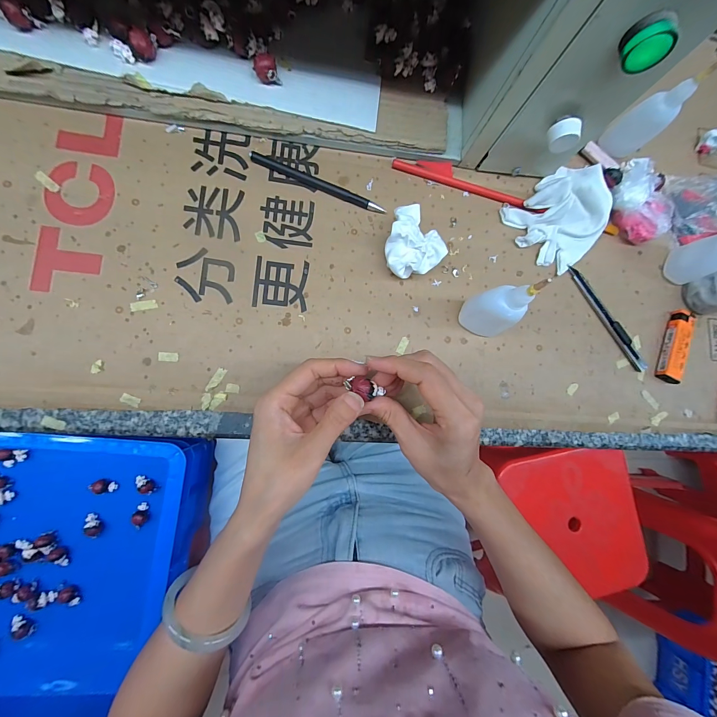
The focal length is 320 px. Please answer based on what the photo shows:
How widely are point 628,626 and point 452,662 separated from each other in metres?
1.577

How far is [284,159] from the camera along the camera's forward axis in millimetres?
317

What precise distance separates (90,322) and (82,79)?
21.3 centimetres

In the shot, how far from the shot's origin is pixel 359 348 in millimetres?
308

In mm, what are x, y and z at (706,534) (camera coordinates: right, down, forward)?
(833, 421, 773)

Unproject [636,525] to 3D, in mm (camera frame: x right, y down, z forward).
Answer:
(548, 329, 638)

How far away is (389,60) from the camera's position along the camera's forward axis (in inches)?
12.53

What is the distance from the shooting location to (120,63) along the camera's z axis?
0.282m

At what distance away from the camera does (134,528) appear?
485 mm

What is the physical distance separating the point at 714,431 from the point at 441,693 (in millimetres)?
404

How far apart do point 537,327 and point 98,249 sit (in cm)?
42.4

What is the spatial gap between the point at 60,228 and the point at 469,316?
1.215ft

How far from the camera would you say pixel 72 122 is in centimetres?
28.9

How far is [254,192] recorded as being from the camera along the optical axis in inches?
12.19

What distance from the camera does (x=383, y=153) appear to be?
326 mm

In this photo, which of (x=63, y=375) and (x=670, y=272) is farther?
(x=670, y=272)

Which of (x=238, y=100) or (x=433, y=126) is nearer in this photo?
(x=238, y=100)

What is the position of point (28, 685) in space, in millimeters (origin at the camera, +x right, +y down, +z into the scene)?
(-486, 481, 476)

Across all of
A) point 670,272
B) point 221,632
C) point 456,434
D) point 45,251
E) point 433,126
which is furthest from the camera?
point 670,272

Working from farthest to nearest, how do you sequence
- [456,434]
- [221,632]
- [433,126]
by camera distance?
[433,126], [221,632], [456,434]

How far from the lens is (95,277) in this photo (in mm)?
279

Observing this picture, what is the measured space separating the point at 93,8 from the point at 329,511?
52.1cm
